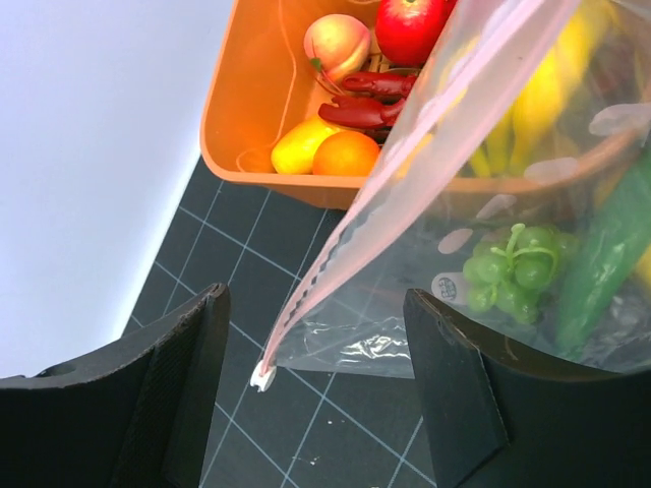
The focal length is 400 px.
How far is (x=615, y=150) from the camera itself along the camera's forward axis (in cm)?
21.3

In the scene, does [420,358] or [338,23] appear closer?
[420,358]

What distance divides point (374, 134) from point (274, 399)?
13.22 inches

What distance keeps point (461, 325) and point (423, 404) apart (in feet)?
0.12

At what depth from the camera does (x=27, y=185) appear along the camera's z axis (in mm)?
538

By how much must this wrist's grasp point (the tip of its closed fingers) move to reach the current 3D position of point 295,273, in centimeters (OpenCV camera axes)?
(-3.7, 1.8, 36.8)

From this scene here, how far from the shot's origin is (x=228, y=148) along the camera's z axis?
0.43m

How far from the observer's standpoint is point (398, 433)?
15.83 inches

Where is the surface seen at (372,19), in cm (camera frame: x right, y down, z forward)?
(5.6, -27.4, 47.9)

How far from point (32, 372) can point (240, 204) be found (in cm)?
43.2

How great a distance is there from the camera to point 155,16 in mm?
578

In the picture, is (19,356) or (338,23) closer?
(338,23)

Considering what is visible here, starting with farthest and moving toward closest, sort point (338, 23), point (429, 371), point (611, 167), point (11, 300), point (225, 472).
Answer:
point (11, 300) → point (225, 472) → point (338, 23) → point (611, 167) → point (429, 371)

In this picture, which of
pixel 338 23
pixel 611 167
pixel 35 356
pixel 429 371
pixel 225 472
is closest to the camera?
pixel 429 371

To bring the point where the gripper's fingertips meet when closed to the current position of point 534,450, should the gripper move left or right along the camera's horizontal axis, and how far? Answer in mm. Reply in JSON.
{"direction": "right", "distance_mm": 37}

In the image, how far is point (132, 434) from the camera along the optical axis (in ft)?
0.23

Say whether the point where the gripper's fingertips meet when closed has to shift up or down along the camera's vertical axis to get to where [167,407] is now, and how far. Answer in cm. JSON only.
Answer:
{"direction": "down", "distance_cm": 1.7}

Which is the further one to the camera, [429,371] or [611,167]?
[611,167]

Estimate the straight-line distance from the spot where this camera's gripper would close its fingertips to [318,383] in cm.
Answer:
34.6

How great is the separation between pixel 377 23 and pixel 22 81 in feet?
1.46

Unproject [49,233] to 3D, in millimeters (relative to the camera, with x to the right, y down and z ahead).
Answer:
(-405, -19, 578)

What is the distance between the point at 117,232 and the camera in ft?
2.13

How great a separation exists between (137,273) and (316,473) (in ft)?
1.50

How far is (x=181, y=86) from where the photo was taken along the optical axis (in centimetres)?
64.3

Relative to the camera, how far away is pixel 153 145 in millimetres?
642

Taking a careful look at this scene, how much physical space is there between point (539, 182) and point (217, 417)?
0.49 m

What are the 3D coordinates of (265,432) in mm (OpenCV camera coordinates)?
(-74, 229, 489)
